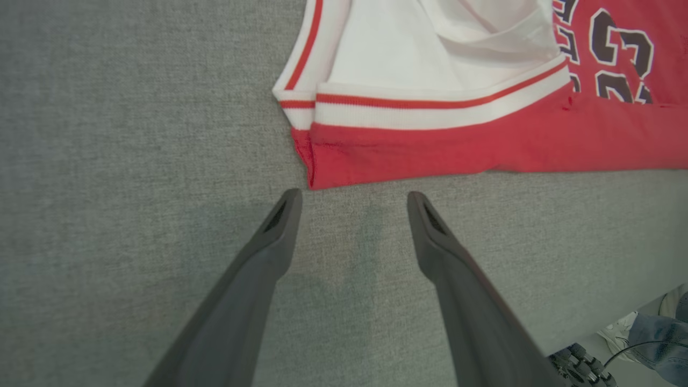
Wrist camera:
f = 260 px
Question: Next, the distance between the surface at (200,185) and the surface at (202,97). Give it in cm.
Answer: 4

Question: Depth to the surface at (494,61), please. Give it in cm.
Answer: 15

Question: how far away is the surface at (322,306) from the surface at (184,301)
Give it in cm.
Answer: 6

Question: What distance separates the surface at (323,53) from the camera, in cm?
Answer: 13

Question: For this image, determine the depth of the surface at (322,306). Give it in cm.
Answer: 13

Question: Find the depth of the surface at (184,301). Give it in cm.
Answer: 11

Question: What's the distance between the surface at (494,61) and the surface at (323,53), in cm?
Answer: 10

